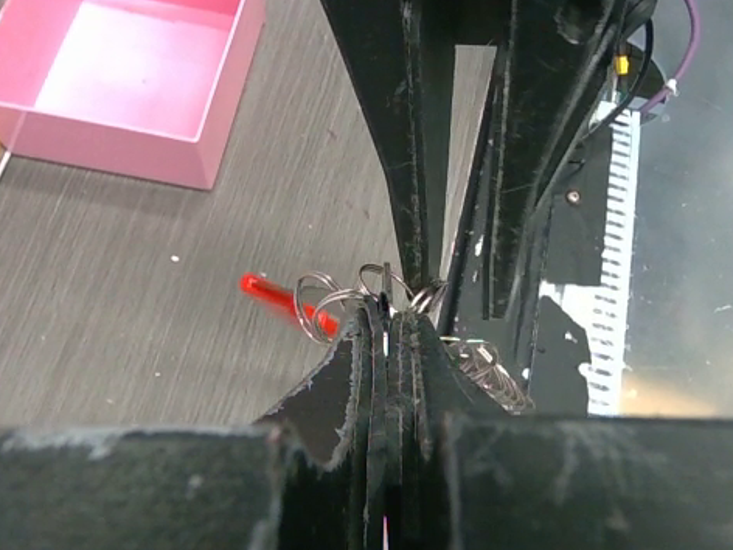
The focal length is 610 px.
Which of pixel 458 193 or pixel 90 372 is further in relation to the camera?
pixel 458 193

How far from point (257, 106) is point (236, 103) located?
16mm

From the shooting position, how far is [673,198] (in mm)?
483

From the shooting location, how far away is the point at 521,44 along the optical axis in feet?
0.369

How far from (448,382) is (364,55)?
7.0cm

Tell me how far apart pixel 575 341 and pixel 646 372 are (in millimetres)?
58

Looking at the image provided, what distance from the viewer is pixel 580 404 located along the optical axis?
422 mm

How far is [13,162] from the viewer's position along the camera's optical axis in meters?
0.445

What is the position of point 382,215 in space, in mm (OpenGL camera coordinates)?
(13, 45, -458)

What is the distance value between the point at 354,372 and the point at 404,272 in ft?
0.203

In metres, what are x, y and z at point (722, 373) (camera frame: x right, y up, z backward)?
(0.264, -0.073, -0.438)

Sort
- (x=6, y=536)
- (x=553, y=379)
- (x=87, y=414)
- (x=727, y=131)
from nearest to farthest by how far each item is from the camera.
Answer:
(x=6, y=536), (x=87, y=414), (x=553, y=379), (x=727, y=131)

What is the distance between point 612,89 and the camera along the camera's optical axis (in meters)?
0.516

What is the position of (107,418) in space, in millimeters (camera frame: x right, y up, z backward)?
(-162, -90, -397)

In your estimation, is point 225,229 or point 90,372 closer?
point 90,372

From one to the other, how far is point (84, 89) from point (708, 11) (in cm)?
56.3

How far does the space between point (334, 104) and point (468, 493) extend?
477mm

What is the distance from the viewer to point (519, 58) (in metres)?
0.115

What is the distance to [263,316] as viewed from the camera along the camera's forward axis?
1.396 ft

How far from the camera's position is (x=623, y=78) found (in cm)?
52.1

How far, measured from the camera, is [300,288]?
0.431 m

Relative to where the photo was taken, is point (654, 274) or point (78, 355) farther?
point (654, 274)

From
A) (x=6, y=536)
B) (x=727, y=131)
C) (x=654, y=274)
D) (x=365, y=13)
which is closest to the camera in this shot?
(x=6, y=536)
